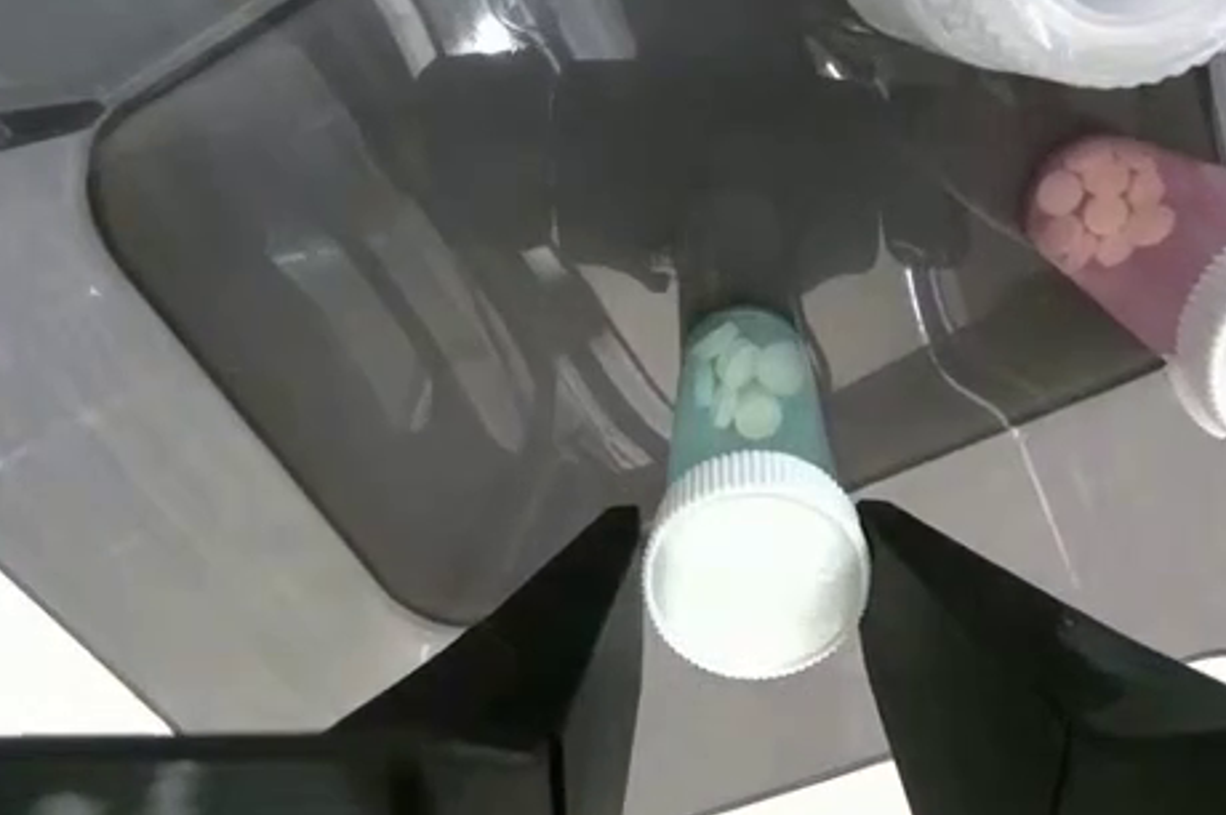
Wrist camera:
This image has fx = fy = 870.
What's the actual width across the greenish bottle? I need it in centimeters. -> 2 cm
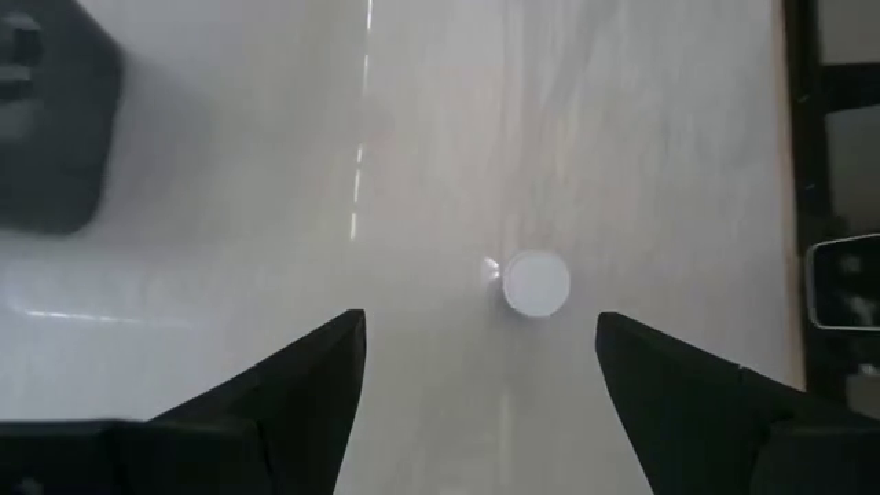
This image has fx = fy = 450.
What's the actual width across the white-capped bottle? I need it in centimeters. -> 3 cm
